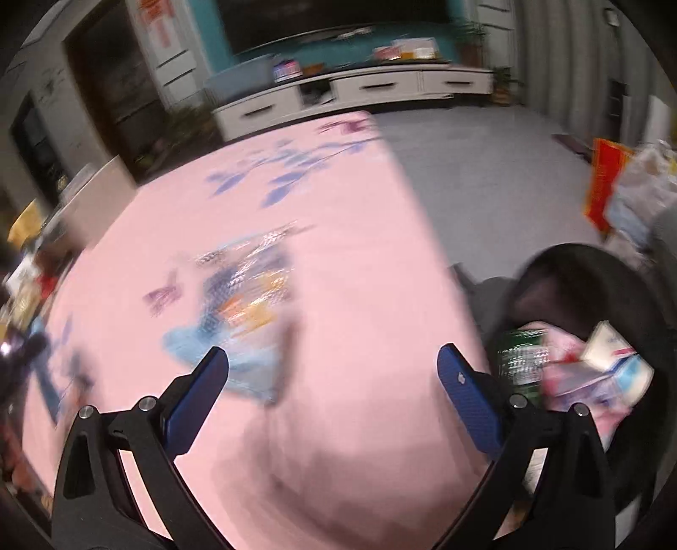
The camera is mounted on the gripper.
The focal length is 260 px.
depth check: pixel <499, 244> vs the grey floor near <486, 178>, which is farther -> the grey floor near <486, 178>
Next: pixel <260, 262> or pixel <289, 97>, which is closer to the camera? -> pixel <260, 262>
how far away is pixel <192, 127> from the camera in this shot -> roughly 1.544 m
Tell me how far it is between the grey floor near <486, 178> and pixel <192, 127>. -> roughly 1.978 m
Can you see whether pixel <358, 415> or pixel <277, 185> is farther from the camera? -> pixel <277, 185>
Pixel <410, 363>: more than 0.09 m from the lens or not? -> yes
